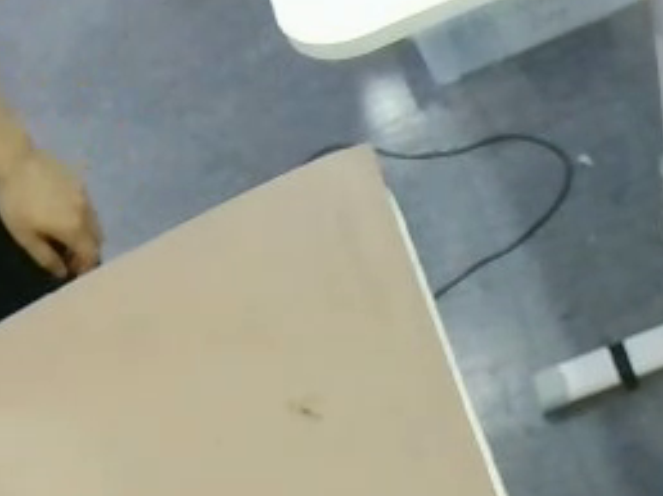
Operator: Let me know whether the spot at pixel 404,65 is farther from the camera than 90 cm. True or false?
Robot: True
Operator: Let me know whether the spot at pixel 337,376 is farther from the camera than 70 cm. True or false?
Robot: False
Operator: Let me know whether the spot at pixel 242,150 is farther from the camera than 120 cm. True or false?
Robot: True
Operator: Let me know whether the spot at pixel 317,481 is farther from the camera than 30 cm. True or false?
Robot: True
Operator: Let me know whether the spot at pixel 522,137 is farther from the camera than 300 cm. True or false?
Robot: False
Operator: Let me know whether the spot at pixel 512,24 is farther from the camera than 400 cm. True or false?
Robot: False
